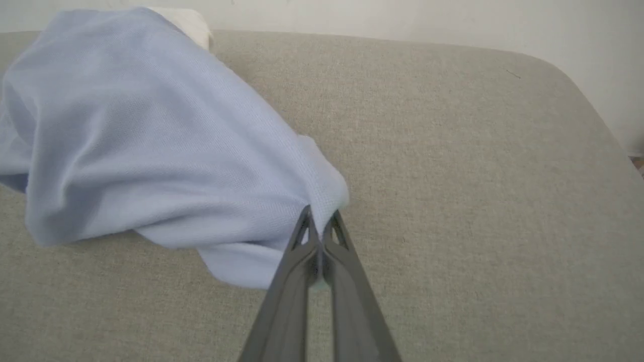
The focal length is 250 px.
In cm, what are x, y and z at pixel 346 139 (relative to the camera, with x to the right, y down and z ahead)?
(2.5, -3.9, 23.5)

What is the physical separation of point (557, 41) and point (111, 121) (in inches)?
26.96

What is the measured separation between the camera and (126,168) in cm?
15.1

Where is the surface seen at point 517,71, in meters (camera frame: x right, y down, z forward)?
(0.273, -0.152, 0.334)

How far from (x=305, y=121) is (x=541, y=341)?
9.70 inches

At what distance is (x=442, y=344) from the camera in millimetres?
153

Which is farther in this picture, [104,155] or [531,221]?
[531,221]

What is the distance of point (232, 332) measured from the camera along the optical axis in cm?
15.6

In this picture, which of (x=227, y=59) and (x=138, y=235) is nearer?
(x=138, y=235)

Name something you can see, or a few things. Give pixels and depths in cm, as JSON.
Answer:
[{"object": "cloth", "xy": [151, 151], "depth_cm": 15.4}]

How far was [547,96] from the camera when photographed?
305mm

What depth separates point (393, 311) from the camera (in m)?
0.162

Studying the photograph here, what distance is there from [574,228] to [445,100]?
168mm

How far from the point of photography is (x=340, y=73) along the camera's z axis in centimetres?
29.8

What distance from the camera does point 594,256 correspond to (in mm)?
186

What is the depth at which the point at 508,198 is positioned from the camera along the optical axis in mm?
209

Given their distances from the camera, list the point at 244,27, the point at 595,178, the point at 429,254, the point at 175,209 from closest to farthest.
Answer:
the point at 175,209 < the point at 429,254 < the point at 595,178 < the point at 244,27

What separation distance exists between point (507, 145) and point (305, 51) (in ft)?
0.857
